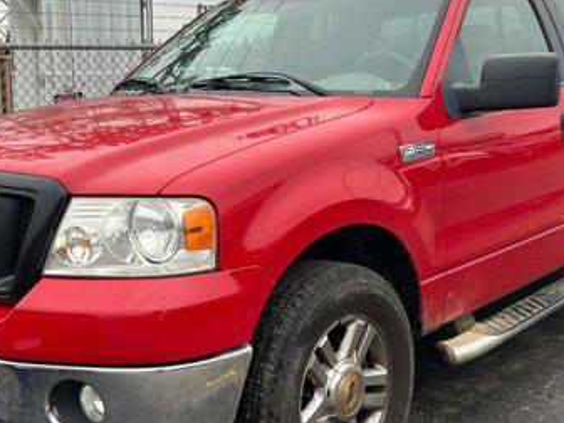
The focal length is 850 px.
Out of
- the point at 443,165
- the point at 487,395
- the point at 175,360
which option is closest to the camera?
the point at 175,360

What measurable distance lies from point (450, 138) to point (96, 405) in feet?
5.44

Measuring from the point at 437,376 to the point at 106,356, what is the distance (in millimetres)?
2227

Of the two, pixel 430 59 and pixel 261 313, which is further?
pixel 430 59

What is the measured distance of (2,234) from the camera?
243cm

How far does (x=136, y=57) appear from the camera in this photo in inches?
386

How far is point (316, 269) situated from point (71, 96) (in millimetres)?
2325

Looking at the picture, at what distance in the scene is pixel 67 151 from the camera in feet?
8.43

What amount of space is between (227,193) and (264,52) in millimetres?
1477

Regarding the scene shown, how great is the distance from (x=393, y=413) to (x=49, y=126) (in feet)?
5.20

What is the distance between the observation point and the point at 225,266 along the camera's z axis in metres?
2.41

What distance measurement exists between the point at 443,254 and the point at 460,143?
434mm

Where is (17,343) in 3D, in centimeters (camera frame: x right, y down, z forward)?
(-73, 36, 235)

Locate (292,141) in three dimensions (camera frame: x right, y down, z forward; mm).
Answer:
(34, -221, 2682)

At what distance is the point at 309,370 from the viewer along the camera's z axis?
2.73m

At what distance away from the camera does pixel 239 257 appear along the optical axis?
2435 millimetres

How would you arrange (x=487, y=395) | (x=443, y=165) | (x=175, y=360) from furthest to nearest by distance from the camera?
(x=487, y=395) → (x=443, y=165) → (x=175, y=360)

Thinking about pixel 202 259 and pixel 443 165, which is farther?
pixel 443 165

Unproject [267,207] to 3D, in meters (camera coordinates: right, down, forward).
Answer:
(-0.04, -0.01, 2.52)

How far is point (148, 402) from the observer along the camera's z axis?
7.62 feet

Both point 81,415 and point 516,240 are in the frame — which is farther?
point 516,240

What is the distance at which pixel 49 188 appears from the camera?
2.39 meters

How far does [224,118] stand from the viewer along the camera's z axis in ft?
9.48
